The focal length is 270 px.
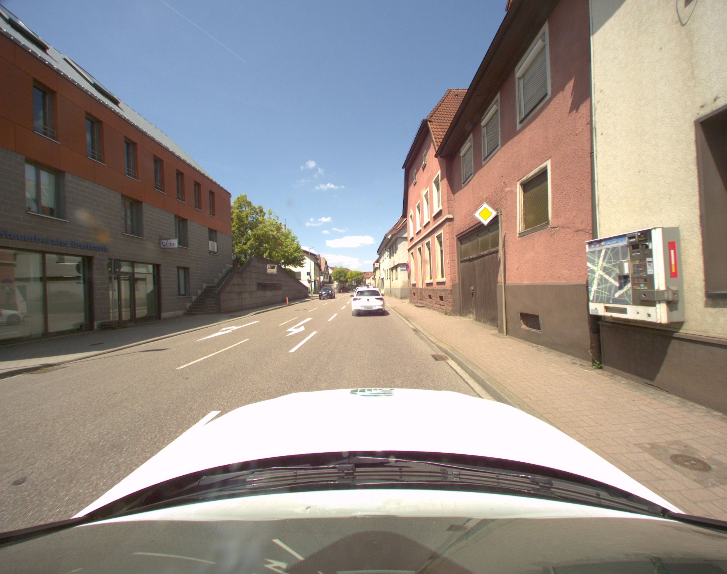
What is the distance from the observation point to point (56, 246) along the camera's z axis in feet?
31.7

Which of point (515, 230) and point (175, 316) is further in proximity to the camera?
point (175, 316)

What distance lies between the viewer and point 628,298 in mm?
3210

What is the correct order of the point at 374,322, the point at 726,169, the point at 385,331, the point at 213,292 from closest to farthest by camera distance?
the point at 726,169 < the point at 385,331 < the point at 374,322 < the point at 213,292

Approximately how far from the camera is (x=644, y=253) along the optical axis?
300 centimetres

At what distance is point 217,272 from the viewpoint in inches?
806

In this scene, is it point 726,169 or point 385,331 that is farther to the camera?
point 385,331

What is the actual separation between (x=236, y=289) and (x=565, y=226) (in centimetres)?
1905

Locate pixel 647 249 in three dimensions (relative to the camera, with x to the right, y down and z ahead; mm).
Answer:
(2989, -376, 2919)

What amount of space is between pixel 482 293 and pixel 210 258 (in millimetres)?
18464

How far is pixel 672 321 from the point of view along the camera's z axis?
9.88 ft

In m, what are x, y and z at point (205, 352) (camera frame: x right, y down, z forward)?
(-4.11, 1.66, 6.86)

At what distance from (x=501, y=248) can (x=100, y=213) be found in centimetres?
1541

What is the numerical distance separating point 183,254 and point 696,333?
20266 millimetres

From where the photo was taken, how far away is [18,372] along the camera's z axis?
18.6ft

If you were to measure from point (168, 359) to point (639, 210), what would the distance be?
8.85 m

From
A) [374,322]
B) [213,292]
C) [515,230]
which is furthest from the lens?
[213,292]

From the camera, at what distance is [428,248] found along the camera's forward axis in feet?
49.9

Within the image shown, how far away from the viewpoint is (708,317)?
267 cm

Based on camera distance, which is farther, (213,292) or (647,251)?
(213,292)

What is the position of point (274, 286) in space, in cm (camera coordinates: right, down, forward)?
(-935, 14, 2704)

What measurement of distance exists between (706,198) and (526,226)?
11.5 feet

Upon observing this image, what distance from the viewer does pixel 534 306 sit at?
221 inches
